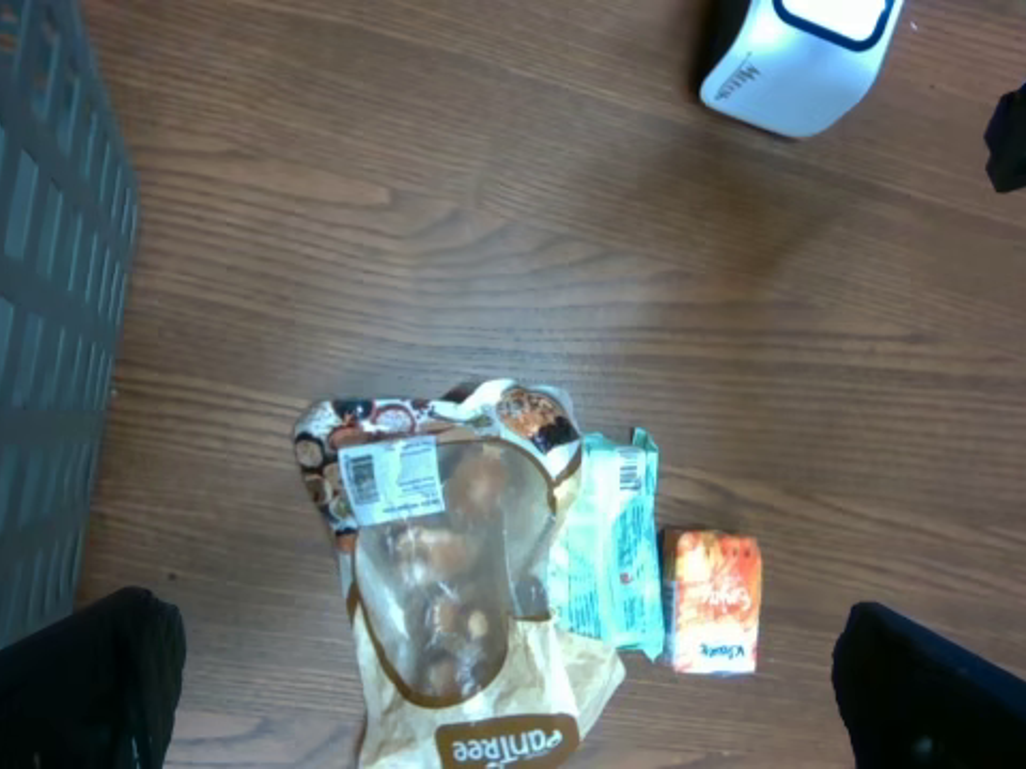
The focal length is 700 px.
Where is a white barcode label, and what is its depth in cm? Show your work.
Location: (387, 471)
Edge pixels: (345, 488), (436, 474)
Apparent size = √((436 - 345)² + (488 - 474)²) = 92 px
True size ≈ 4.6 cm
Depth = focal length · true size / apparent size = 700 · 4.6 / 92 = 35.0 cm
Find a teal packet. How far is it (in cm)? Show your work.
Location: (601, 562)
Edge pixels: (599, 433), (607, 640)
Apparent size = √((607 - 599)² + (640 - 433)²) = 207 px
True size ≈ 11.0 cm
Depth = focal length · true size / apparent size = 700 · 11.0 / 207 = 37.2 cm
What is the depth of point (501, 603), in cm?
38.0
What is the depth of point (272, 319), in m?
0.36
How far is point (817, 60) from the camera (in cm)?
38.5
